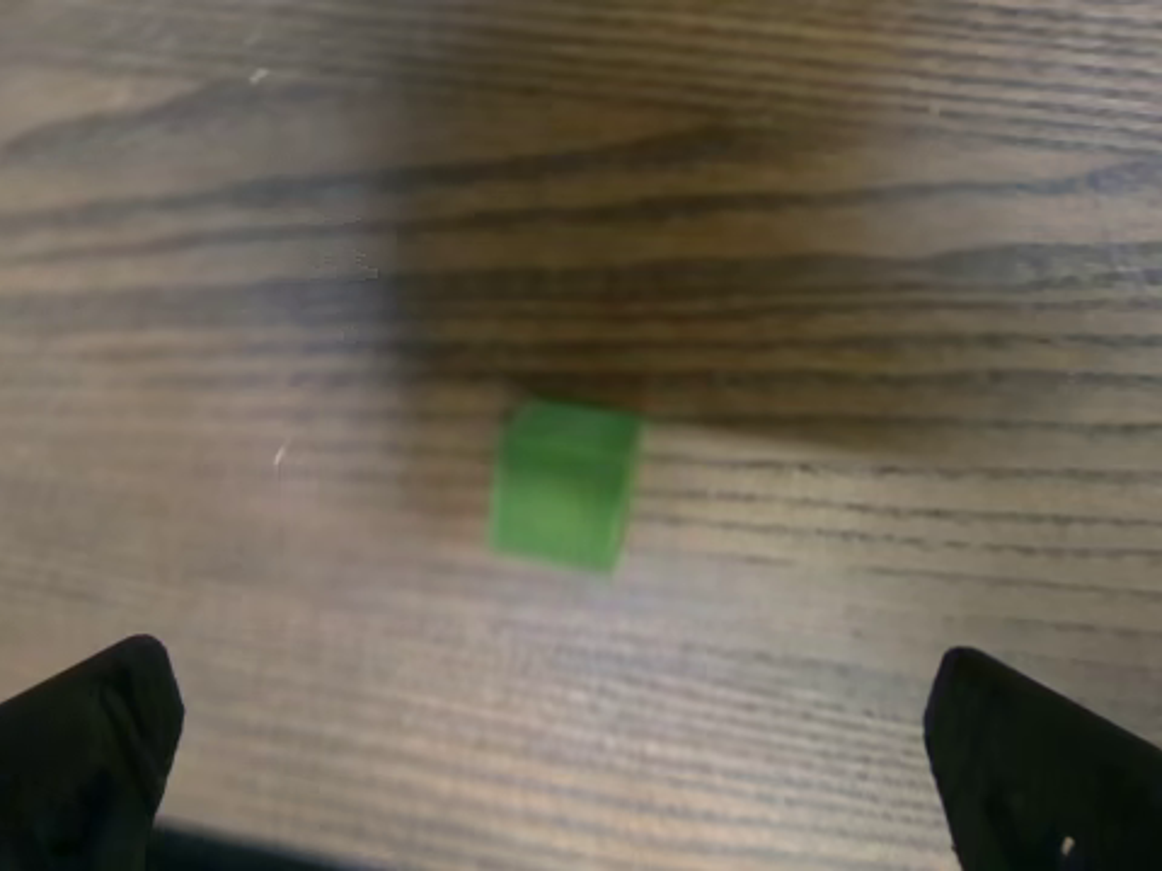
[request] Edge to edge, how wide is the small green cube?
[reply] Approx. 3 cm
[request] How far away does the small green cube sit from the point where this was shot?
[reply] Approx. 15 cm
